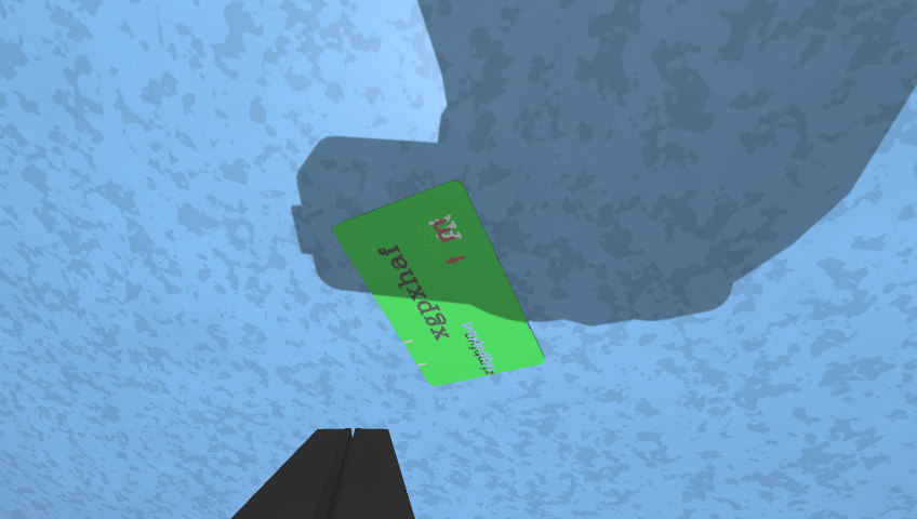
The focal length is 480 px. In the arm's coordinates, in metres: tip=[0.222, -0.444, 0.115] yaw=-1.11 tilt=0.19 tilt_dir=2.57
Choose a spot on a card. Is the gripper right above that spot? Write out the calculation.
Card: at (441, 285)
Spot straight below the gripper: (419, 280)
Gap right in the image ≈ 0.009 m
Gap up in the image ≈ -0.001 m
Image right, in the arm's axes = (cos(yaw), sin(yaw)) = (cos(-1.11), sin(-1.11)) = (0.445, -0.896)
Image up, in the arm's axes = (-sin(yaw), cos(yaw)) = (0.896, 0.445)
Move = gap right × image right + gap up × image up = 0.009 × (0.445, -0.896) + (-0.001) × (0.896, 0.445) = (0.003, -0.009) m
Target = tip + move = (0.222, -0.444) + (0.003, -0.009) = (0.225, -0.453) m
Distance to move = √(0.003² + (-0.009)²) = 0.009 m
Lined up (within 0.02 m)? 0.009 < 0.02, so yes
